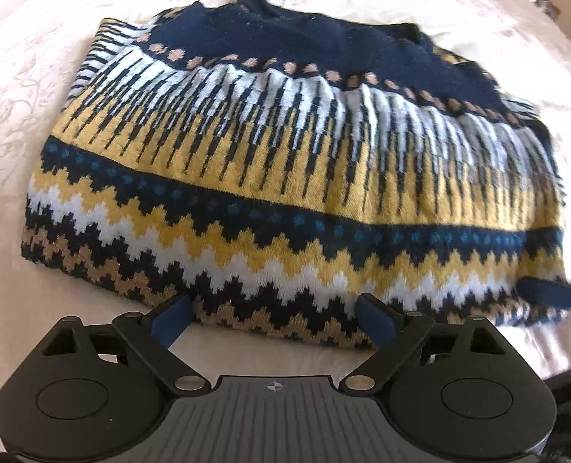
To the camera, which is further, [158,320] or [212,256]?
[212,256]

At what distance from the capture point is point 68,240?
0.393ft

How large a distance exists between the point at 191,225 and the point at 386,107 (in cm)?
13.5

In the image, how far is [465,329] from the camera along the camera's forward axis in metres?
0.075

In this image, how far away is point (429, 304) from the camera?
0.404 ft

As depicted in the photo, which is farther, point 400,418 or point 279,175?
point 279,175

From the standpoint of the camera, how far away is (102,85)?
147mm

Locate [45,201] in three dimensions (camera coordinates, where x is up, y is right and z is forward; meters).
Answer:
(0.017, -0.138, 0.122)

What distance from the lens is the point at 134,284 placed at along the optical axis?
0.119m

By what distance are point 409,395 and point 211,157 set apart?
0.133m

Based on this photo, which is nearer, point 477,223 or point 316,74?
point 477,223

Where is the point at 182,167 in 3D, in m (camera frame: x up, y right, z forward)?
(0.033, -0.053, 0.139)

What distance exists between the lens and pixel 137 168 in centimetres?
13.7

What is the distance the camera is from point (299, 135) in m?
0.148

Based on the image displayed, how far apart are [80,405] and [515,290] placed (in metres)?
0.208

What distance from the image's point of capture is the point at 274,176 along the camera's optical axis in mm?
139

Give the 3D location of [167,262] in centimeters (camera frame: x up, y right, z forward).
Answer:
(-1.5, -5.4, 12.4)

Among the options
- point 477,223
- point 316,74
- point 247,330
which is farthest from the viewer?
point 316,74

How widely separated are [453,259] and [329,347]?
7.9 cm

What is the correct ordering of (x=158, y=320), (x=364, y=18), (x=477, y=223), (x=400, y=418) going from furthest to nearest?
1. (x=364, y=18)
2. (x=477, y=223)
3. (x=158, y=320)
4. (x=400, y=418)

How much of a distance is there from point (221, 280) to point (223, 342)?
2.7cm

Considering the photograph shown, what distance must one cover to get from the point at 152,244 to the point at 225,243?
0.036 metres

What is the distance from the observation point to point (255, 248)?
12.7 centimetres
